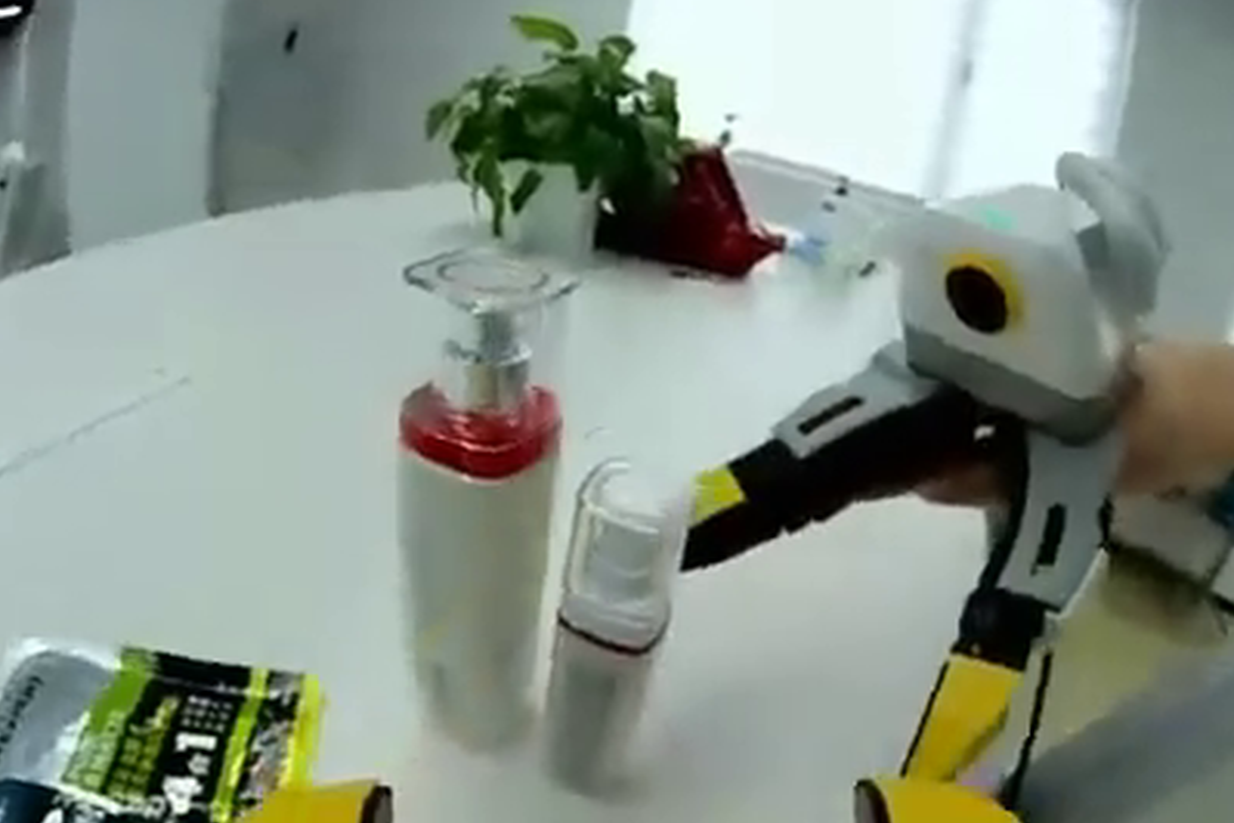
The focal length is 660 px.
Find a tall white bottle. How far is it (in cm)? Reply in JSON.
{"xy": [480, 425], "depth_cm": 16.4}
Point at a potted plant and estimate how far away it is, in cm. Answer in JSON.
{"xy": [552, 140], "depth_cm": 75.6}
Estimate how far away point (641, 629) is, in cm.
17.2
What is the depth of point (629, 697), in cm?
18.8
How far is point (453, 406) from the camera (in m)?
0.163
